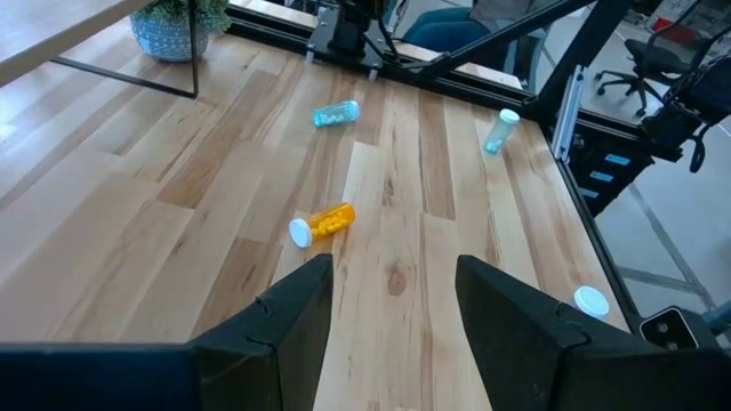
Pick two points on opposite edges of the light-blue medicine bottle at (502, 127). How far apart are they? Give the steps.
True size ≈ 6.7 cm
Endpoints: (489, 153), (512, 111)
Size in pixels = √((512 − 489)² + (153 − 111)²) = 48 px
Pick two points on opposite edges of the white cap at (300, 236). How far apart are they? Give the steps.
True size ≈ 2.7 cm
Endpoints: (300, 218), (300, 247)
Size in pixels = 247 − 218 = 29 px
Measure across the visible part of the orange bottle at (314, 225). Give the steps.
True size ≈ 6.7 cm
Endpoints: (291, 237), (351, 207)
Size in pixels = √((351 − 291)² + (237 − 207)²) = 67 px
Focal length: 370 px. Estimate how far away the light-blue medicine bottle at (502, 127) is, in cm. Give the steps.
Distance from the camera = focal length × true size ÷ size in pixels = 370 × 6.7 ÷ 48 = 51.6 cm
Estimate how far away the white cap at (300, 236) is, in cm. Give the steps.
Distance from the camera = focal length × true size ÷ size in pixels = 370 × 2.7 ÷ 29 = 34.4 cm
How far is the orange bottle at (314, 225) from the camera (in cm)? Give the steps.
Distance from the camera = focal length × true size ÷ size in pixels = 370 × 6.7 ÷ 67 = 37.0 cm
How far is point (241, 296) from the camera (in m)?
0.299
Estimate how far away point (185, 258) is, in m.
0.309
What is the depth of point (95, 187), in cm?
33.4
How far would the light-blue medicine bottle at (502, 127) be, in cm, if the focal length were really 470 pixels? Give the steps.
Distance from the camera = focal length × true size ÷ size in pixels = 470 × 6.7 ÷ 48 = 65.6 cm
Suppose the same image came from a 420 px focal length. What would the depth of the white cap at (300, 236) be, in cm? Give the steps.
Distance from the camera = focal length × true size ÷ size in pixels = 420 × 2.7 ÷ 29 = 39.1 cm
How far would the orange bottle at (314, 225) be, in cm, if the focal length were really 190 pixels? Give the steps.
Distance from the camera = focal length × true size ÷ size in pixels = 190 × 6.7 ÷ 67 = 19.0 cm
